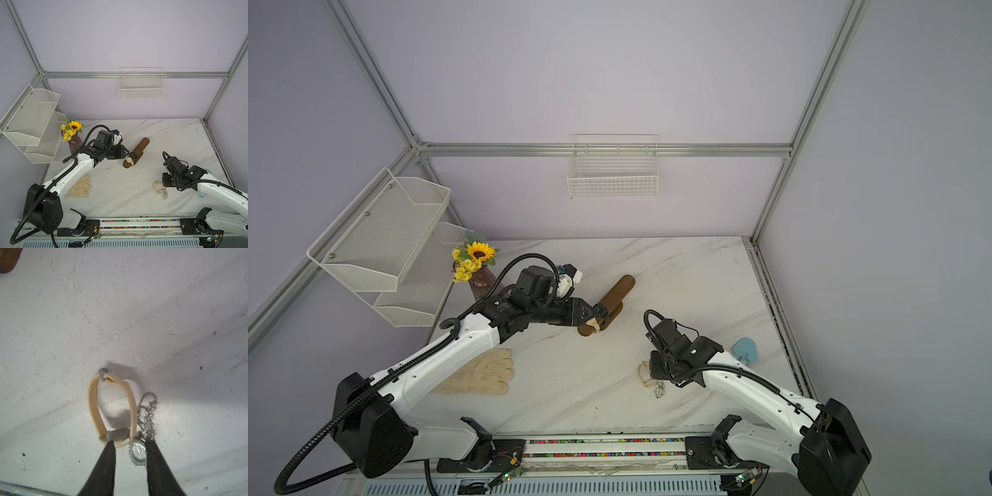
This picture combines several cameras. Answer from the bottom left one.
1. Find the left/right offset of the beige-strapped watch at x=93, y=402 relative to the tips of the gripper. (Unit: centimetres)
Left 4.5 cm.
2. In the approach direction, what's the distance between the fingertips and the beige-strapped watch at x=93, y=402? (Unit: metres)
0.069 m.
